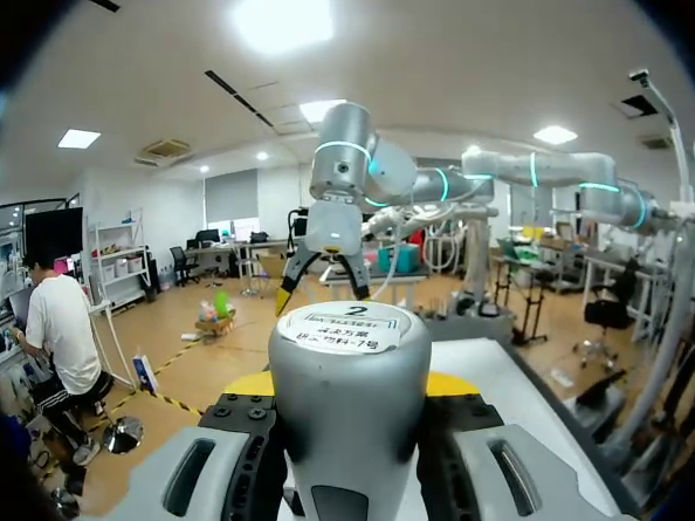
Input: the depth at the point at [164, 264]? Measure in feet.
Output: 13.7 ft.
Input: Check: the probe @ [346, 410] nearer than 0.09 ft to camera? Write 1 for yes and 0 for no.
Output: 0
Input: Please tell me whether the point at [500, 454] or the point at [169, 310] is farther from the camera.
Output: The point at [169, 310].
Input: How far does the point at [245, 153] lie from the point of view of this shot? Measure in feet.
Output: 13.5 ft.
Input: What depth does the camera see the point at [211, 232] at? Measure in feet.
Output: 16.6 ft.
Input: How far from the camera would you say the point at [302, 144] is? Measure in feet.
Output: 13.3 ft.
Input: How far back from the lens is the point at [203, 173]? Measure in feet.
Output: 15.3 ft.
